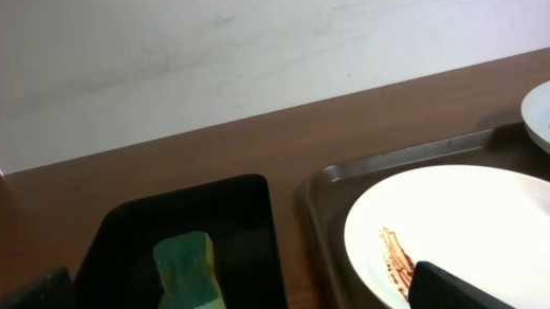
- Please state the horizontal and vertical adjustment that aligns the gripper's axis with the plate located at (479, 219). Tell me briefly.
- You'd move 8.2 inches to the right and 4.2 inches down.
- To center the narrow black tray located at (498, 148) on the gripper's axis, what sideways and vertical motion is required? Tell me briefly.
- Shift 11.1 inches to the right and 3.2 inches down.
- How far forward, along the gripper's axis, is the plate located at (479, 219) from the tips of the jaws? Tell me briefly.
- 7.0 inches forward.
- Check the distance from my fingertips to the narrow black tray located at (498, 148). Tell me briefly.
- 15.8 inches.
